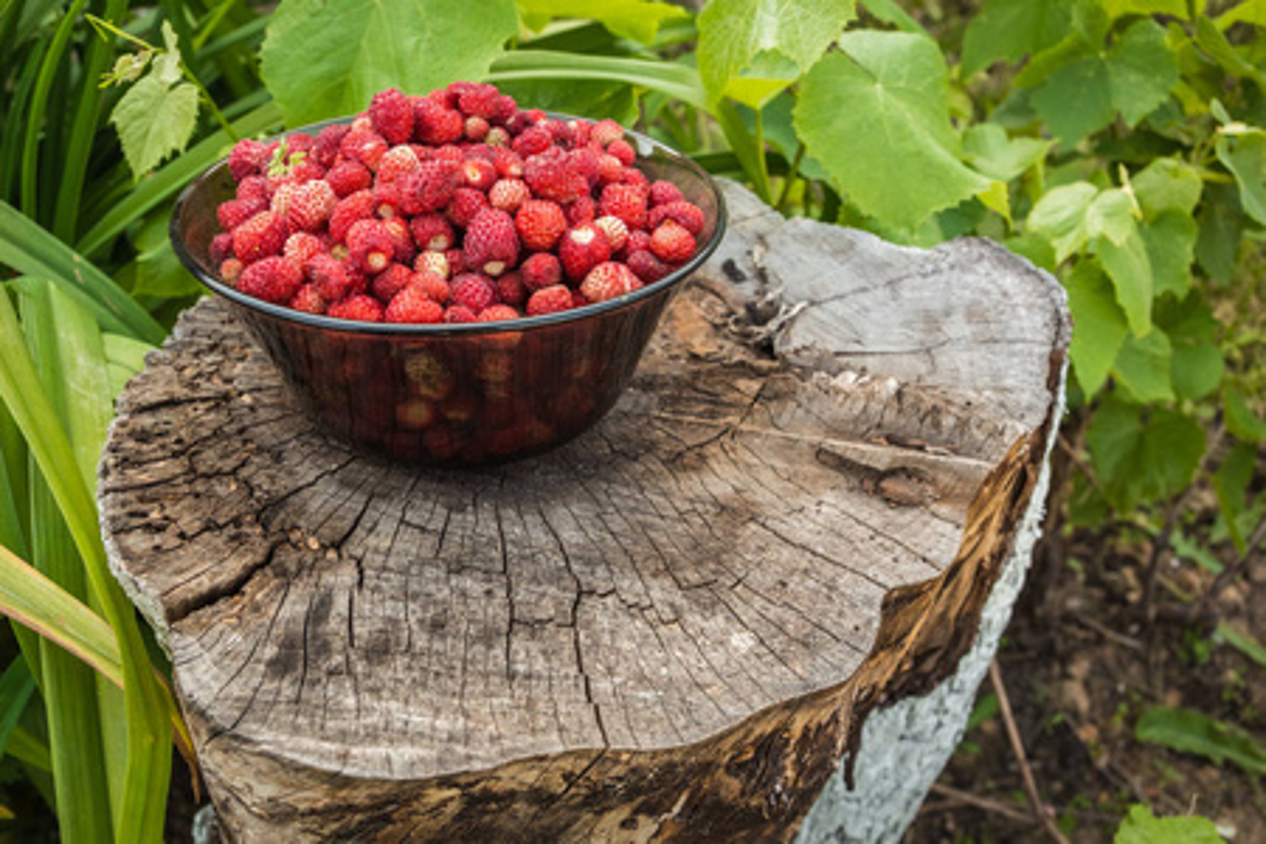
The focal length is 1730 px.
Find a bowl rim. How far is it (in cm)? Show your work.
Position in the image: (457, 327)
Opposite edges: (192, 271), (721, 237)
Span in the image = sqrt((721 - 192)^2 + (271 - 237)^2) = 530 px
True span ≈ 16.0 cm
Distance from the camera = focal length * true span / span in the image = 1730 * 16.0 / 530 = 52.2 cm
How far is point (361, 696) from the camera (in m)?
0.502
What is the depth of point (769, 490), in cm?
59.1
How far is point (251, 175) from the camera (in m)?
0.600
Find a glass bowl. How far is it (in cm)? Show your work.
Position in the image: (454, 358)
Opposite edges: (263, 347), (645, 341)
Span in the image = sqrt((645 - 263)^2 + (347 - 341)^2) = 382 px
True span ≈ 12.2 cm
Distance from the camera = focal length * true span / span in the image = 1730 * 12.2 / 382 = 55.3 cm
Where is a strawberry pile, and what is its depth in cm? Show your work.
Position in the image: (448, 212)
Opposite edges: (218, 212), (701, 212)
Span in the image = 701 - 218 = 483 px
True span ≈ 15.7 cm
Distance from the camera = focal length * true span / span in the image = 1730 * 15.7 / 483 = 56.2 cm
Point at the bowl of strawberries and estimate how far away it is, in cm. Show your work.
Position in the image: (448, 268)
Opposite edges: (184, 263), (701, 263)
Span in the image = 701 - 184 = 517 px
True span ≈ 16.7 cm
Distance from the camera = focal length * true span / span in the image = 1730 * 16.7 / 517 = 55.9 cm
